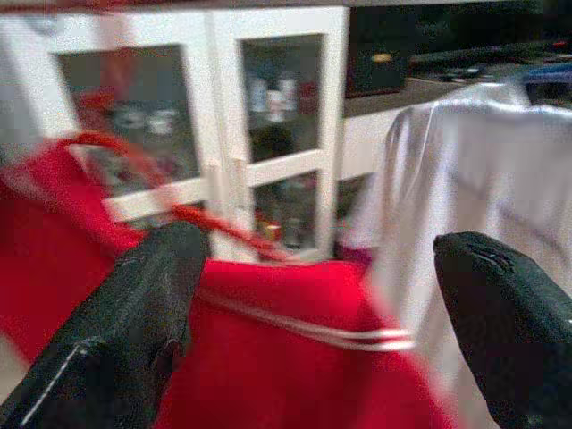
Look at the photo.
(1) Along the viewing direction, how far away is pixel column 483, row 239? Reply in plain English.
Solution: Seen from the camera, pixel column 483, row 239 lies at a depth of 3.3 in.
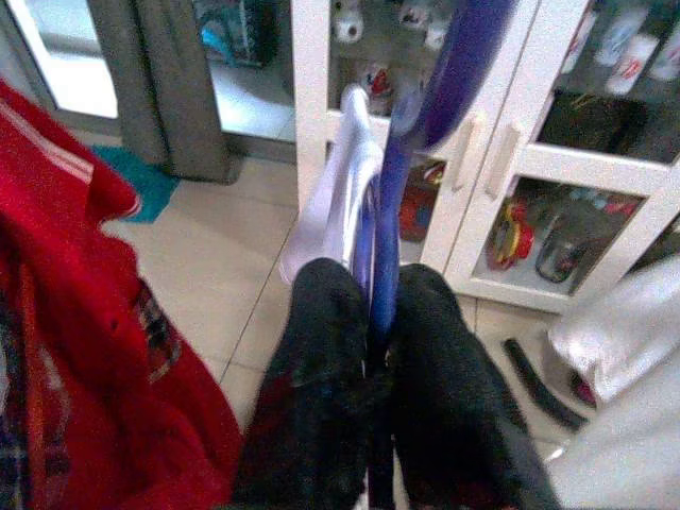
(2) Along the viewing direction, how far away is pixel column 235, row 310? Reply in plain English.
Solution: Seen from the camera, pixel column 235, row 310 lies at a depth of 40.5 in.
